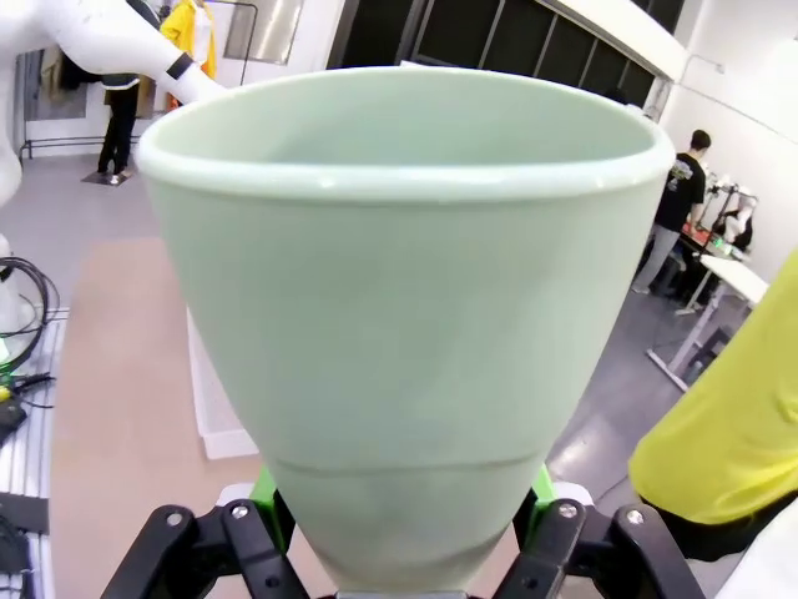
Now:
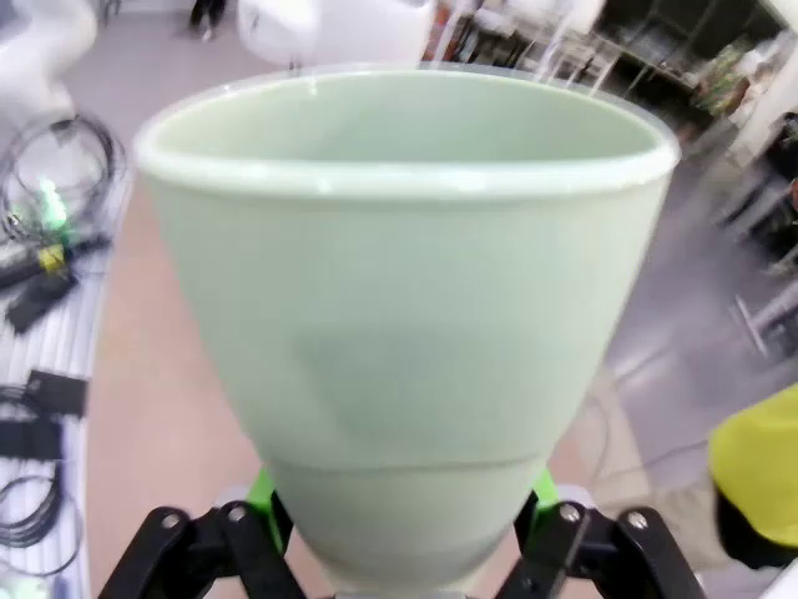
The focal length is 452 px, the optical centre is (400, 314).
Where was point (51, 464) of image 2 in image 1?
[19, 577]
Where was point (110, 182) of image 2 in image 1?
[46, 329]
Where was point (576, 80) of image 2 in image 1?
hidden
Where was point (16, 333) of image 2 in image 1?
out of view
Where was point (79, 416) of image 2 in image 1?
[40, 533]
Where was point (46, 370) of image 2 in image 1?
[5, 493]
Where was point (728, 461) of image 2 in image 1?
[648, 476]
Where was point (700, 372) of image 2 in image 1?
[629, 427]
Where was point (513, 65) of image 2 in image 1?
hidden
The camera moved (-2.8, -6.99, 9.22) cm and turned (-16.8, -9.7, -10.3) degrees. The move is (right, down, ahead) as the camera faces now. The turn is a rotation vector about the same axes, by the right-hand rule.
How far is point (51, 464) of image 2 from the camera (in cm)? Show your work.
Same point in image 1: (19, 577)
Lens distortion: too large to triangulate
Estimated depth ≈ 46.4 cm
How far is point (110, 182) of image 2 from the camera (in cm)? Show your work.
Same point in image 1: (46, 329)
Lens distortion: too large to triangulate
Estimated depth ≈ 72.6 cm
